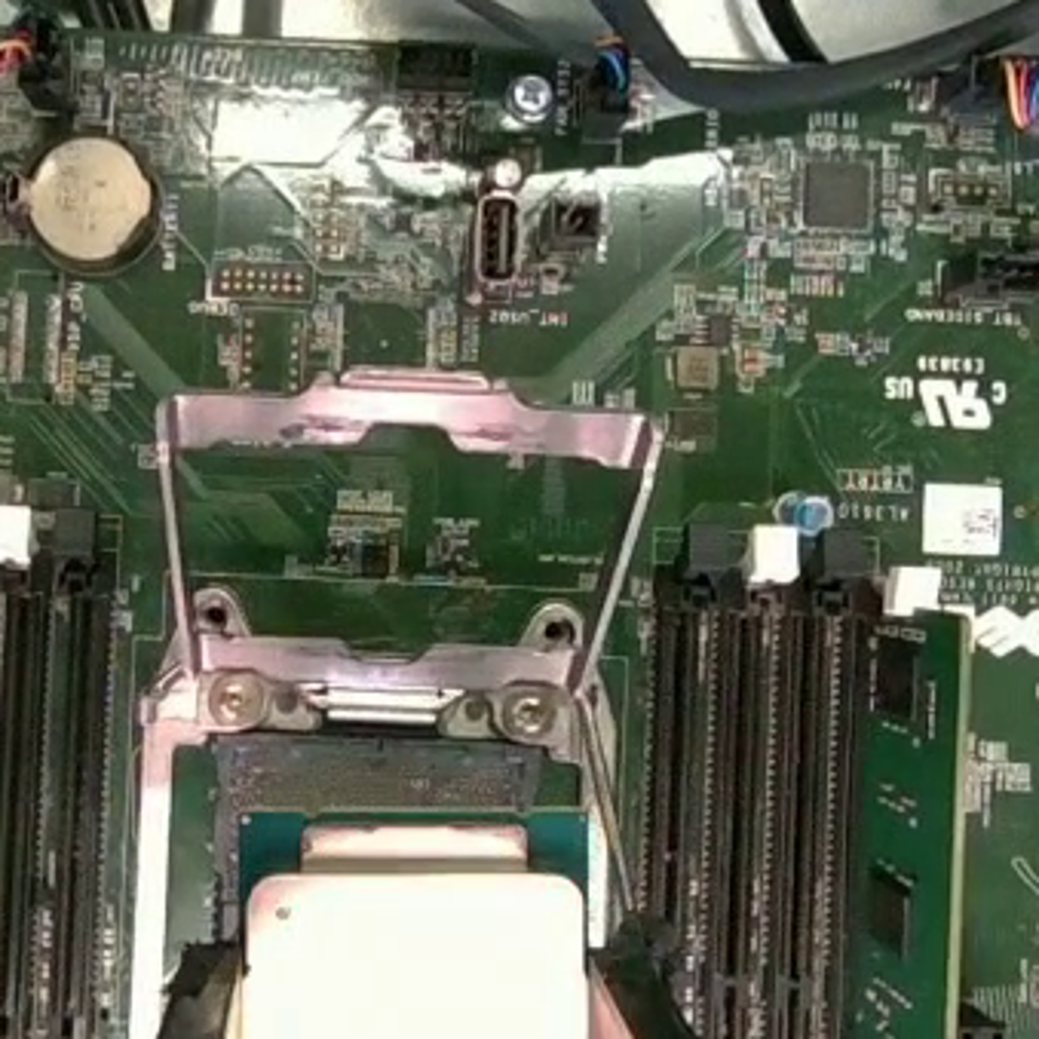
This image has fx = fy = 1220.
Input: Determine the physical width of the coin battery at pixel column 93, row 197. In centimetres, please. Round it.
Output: 2 cm
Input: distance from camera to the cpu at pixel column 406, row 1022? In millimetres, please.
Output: 148 mm
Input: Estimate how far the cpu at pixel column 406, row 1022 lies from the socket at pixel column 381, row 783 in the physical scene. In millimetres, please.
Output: 48 mm
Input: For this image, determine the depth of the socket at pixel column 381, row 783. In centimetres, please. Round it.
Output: 19 cm
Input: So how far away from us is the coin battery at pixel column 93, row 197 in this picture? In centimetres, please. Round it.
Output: 20 cm
